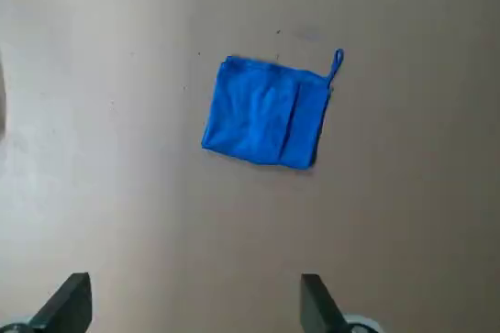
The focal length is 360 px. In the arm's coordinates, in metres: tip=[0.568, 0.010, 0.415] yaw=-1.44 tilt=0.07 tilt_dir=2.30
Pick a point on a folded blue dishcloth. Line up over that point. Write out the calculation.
Folded blue dishcloth: pixel (269, 111)
Going straight down, the gripper lands at: (228, 147)
Error right in the picture ≈ 0.061 m
Error up in the picture ≈ 0.055 m
Picture right, in the arm's axes = (cos(yaw), sin(yaw)) = (cos(-1.44), sin(-1.44)) = (0.130, -0.991)
Picture up, in the arm's axes = (-sin(yaw), cos(yaw)) = (0.991, 0.130)
Move = error right × picture right + error up × picture up = 0.061 × (0.130, -0.991) + 0.055 × (0.991, 0.130) = (0.062, -0.053) m
Goal = tip + move = (0.568, 0.010) + (0.062, -0.053) = (0.630, -0.043) m
Distance to move = √(0.062² + (-0.053)²) = 0.082 m
Lined up to begin with (within 0.02 m)? 0.082 ≥ 0.02, so no
